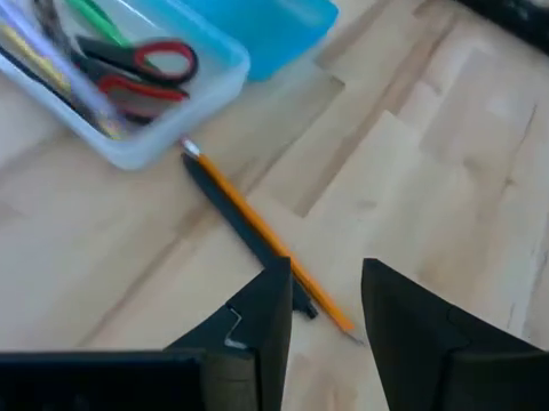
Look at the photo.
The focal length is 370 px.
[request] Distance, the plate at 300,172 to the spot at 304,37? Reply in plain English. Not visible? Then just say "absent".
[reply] absent
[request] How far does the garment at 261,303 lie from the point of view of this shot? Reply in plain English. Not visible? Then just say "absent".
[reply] absent
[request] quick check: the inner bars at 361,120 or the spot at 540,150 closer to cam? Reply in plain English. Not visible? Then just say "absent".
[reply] absent
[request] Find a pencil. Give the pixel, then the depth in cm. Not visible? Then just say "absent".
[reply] 255,219, 26.3 cm
